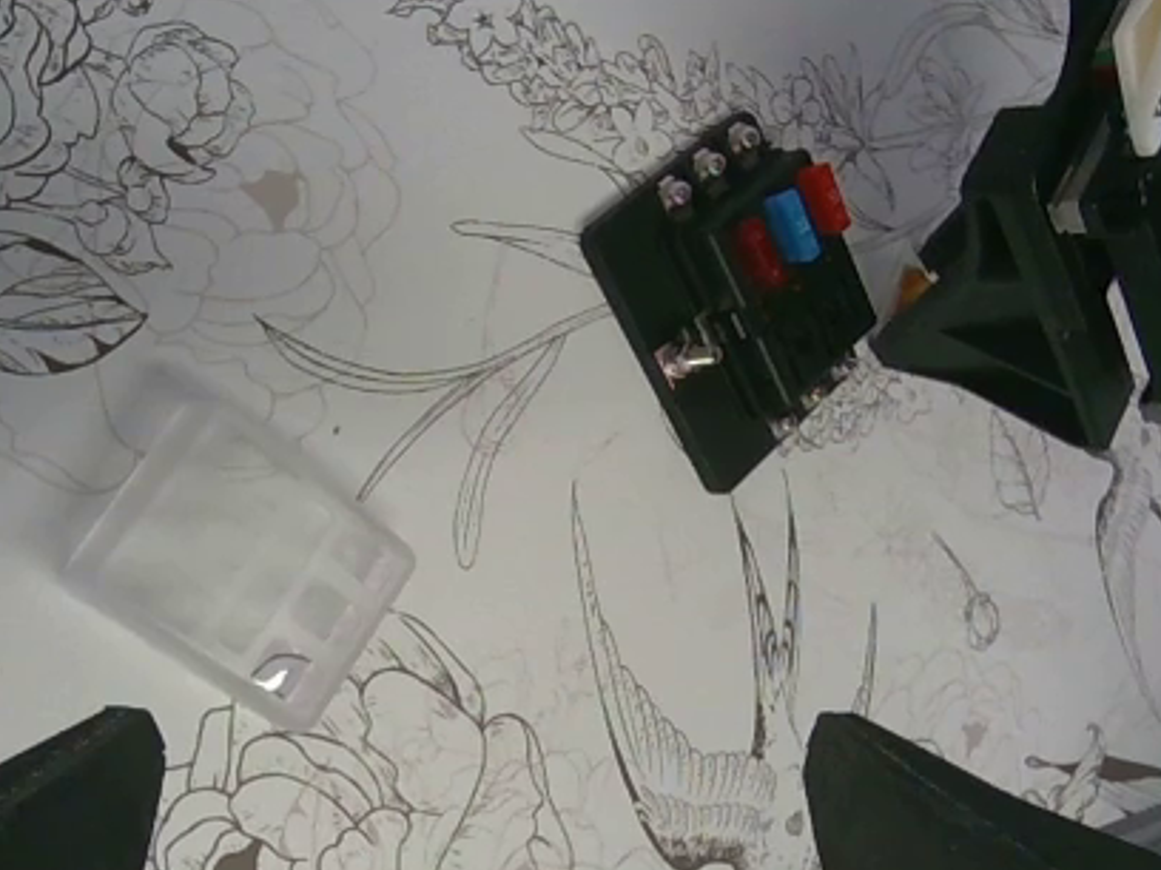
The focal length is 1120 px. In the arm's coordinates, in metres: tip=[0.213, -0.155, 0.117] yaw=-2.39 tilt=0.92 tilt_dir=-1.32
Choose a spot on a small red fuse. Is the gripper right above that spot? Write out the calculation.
Small red fuse: pixel (755, 240)
Where the gripper would land: (220, 646)
Error right in the image: about 0.138 m
Error up in the image: about 0.095 m
Image right, in the arm's axes = (cos(yaw), sin(yaw)) = (cos(-2.39), sin(-2.39)) = (-0.731, -0.683)
Image up, in the arm's axes = (-sin(yaw), cos(yaw)) = (0.683, -0.731)
Move = error right * image right + error up * image up = 0.138 * (-0.731, -0.683) + 0.095 * (0.683, -0.731) = (-0.036, -0.164) m
Target = tip + move = (0.213, -0.155) + (-0.036, -0.164) = (0.177, -0.319) m
Distance to move = sqrt((-0.036)^2 + (-0.164)^2) = 0.168 m
Lined up (within 0.02 m)? 0.168 >= 0.02, so no
